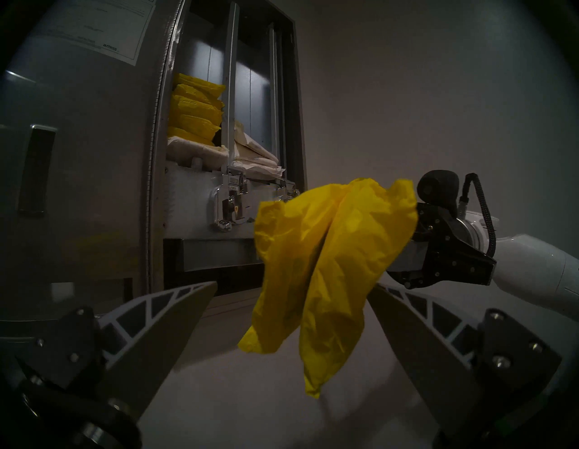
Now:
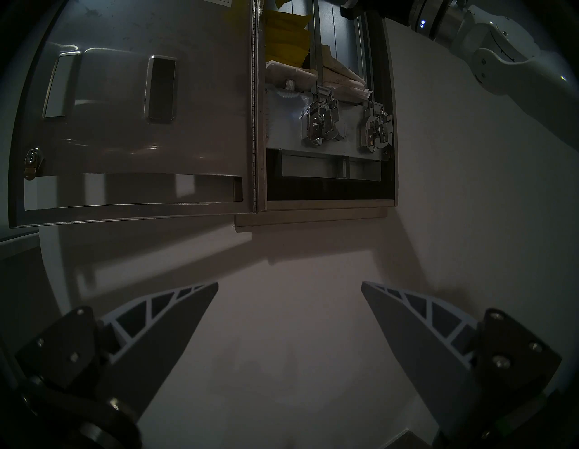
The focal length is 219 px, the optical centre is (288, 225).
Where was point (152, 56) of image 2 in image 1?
[32, 126]
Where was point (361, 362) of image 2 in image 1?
[292, 442]
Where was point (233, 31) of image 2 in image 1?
[133, 96]
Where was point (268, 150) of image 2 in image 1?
[166, 242]
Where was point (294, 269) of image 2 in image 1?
[206, 370]
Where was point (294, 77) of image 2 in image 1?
[201, 155]
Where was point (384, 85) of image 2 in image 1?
[296, 163]
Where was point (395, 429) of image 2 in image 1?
out of view
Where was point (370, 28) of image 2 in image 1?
[286, 101]
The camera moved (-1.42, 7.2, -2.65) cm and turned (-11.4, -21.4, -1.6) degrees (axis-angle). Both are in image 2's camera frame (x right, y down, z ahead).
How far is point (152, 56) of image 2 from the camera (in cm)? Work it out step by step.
Match in image 1: (32, 126)
Lens distortion: too large to triangulate
Estimated depth: about 22.6 cm
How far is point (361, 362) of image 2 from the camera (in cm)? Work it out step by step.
Match in image 1: (292, 442)
Lens distortion: too large to triangulate
Estimated depth: about 50.1 cm
